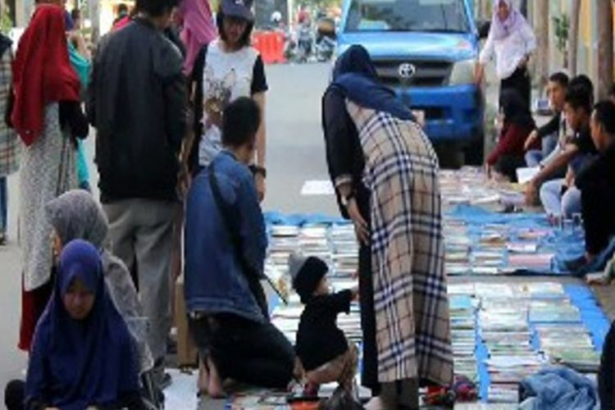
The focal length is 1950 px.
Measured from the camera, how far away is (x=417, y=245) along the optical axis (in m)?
9.66

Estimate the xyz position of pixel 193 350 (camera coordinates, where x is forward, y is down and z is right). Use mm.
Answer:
(10914, 815, -636)

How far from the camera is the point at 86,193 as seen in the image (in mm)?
8797

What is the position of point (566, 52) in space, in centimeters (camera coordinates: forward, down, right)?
(3462, -270, 460)

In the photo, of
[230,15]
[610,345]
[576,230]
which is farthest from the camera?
[576,230]

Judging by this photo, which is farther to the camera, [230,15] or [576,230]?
[576,230]

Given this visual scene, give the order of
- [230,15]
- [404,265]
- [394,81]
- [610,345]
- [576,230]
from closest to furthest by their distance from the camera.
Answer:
1. [610,345]
2. [404,265]
3. [230,15]
4. [576,230]
5. [394,81]

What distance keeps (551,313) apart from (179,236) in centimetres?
270

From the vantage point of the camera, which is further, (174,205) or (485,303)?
(485,303)

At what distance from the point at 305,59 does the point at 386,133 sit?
47929 mm

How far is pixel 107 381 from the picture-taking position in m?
7.87

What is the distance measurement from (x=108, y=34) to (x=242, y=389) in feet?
6.74

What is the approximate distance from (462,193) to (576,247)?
4.37 meters

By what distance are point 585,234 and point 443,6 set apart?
9.70 meters

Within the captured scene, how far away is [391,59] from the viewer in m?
22.1

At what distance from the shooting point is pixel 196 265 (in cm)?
1024

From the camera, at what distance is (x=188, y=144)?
11141mm

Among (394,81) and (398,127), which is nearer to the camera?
(398,127)

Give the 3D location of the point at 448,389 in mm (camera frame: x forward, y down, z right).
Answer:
(10023, 947, 723)

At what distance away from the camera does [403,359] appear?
377 inches

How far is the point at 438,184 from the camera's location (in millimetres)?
9703

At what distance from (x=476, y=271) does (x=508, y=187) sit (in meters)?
4.14

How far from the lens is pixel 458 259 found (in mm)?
14945
